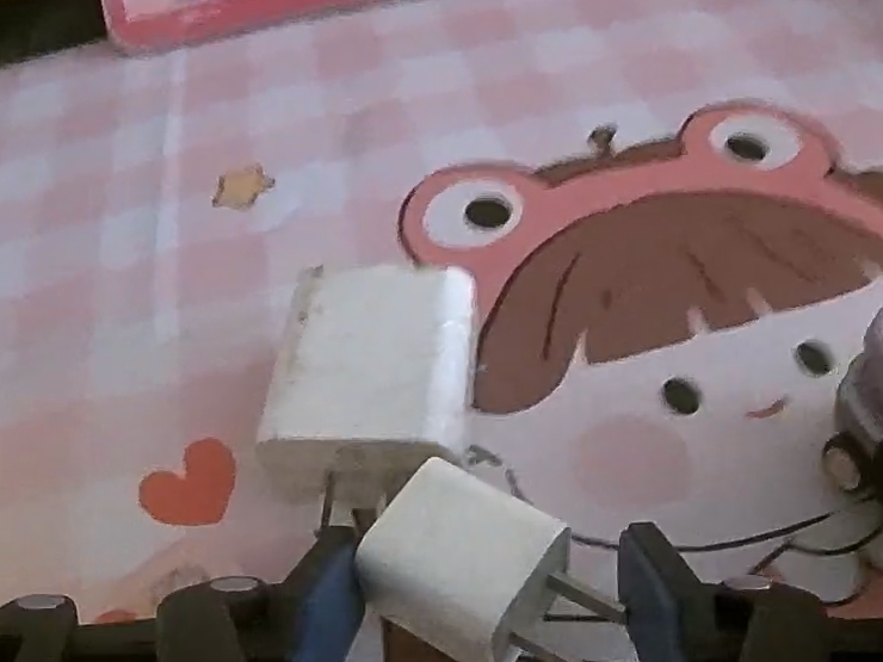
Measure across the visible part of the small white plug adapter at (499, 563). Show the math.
Real size ≈ 2.9 cm
Edge pixels: (445, 656), (533, 507)
Size in pixels = √((533 − 445)² + (656 − 507)²) = 173 px
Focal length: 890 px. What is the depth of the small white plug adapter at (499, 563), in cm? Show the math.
Depth = focal length × real size ÷ size in pixels = 890 × 2.9 ÷ 173 = 14.9 cm
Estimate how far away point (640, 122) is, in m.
0.290
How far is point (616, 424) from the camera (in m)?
0.211
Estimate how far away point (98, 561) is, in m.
0.191
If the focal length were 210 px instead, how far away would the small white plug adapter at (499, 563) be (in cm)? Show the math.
Depth = focal length × real size ÷ size in pixels = 210 × 2.9 ÷ 173 = 3.5 cm
